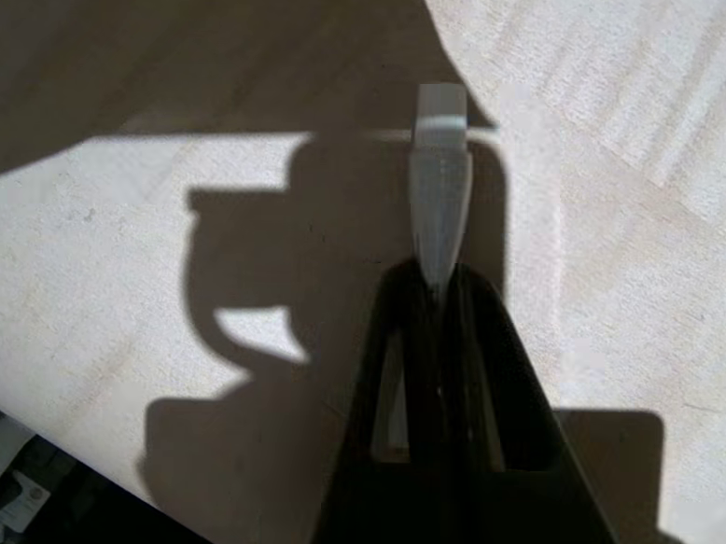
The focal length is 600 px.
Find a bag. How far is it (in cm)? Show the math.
Location: (439, 180)
Edges: (440, 83), (440, 303)
Span in the image = 303 - 83 = 220 px
Real span ~ 4.3 cm
Distance = focal length * real span / span in the image = 600 * 4.3 / 220 = 11.7 cm
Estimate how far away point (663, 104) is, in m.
0.123
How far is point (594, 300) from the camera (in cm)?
12.9
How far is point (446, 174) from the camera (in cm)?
11.0
